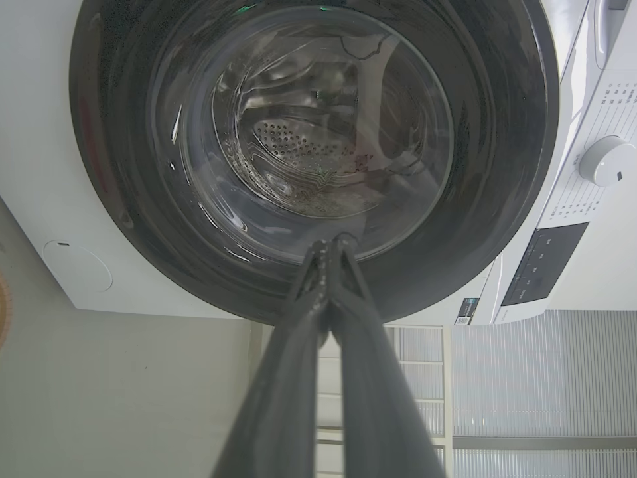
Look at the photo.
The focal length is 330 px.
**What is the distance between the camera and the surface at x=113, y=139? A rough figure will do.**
around 14 in

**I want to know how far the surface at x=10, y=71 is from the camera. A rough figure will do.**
around 14 in

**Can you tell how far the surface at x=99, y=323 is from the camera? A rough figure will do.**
around 28 in

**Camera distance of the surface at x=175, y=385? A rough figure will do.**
around 39 in

